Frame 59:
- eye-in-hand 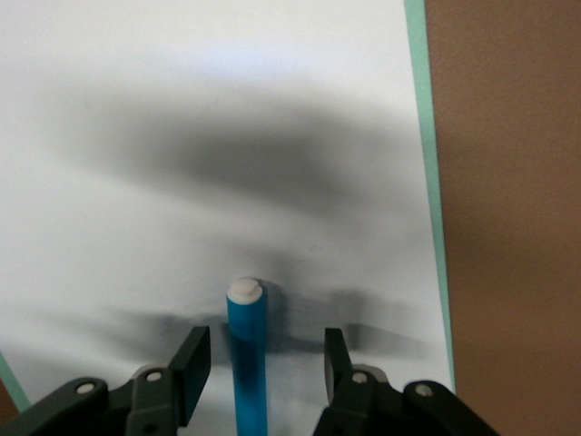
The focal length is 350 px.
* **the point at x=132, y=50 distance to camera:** 13.2 centimeters.
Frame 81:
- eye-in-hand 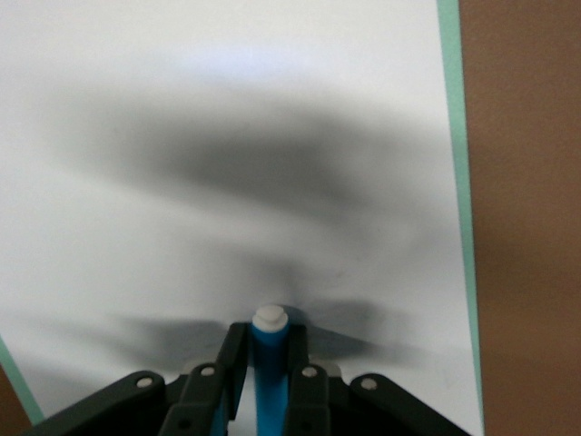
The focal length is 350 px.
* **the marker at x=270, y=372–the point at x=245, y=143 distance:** 9.6 centimeters.
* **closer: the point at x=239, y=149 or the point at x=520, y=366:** The point at x=239, y=149.
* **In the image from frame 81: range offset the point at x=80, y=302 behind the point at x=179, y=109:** 2.3 centimeters.
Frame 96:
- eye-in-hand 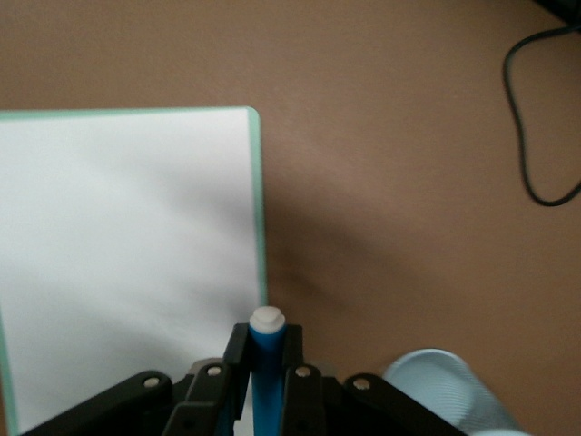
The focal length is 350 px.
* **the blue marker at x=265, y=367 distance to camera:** 15.1 centimeters.
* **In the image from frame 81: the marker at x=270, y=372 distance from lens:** 14.9 centimeters.
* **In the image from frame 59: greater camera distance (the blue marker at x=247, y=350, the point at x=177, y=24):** The blue marker at x=247, y=350.
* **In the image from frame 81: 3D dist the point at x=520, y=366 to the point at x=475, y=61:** 14.1 centimeters.
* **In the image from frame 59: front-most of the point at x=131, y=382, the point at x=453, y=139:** The point at x=131, y=382.
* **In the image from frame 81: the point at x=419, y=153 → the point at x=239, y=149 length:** 7.1 centimeters.
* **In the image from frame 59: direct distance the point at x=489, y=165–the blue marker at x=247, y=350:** 13.1 centimeters.
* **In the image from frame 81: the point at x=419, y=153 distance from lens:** 13.8 centimeters.
